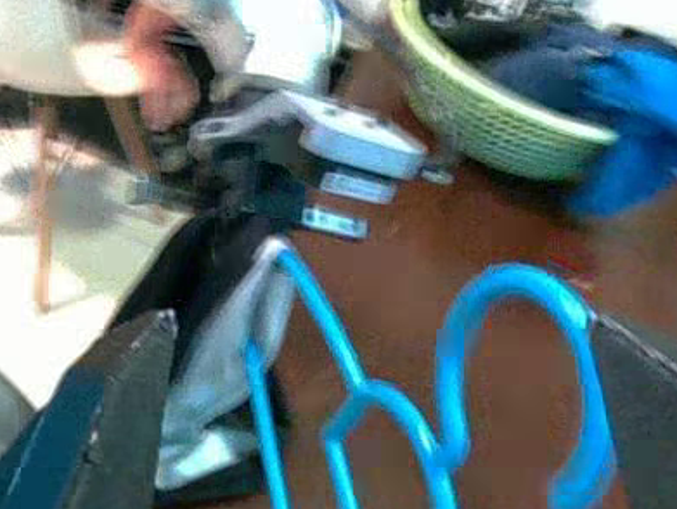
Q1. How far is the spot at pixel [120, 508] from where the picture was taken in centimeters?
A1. 8.4

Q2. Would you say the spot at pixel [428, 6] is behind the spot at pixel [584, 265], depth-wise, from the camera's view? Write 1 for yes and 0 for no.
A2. 1

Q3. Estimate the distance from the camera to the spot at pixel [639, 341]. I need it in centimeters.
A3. 9.7

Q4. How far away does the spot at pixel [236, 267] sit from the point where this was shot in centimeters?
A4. 27.1

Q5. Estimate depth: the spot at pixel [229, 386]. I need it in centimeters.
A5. 29.7

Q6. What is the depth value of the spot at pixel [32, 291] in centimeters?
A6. 121.7

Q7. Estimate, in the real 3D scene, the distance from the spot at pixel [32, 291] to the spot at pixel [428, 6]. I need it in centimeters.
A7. 88.6

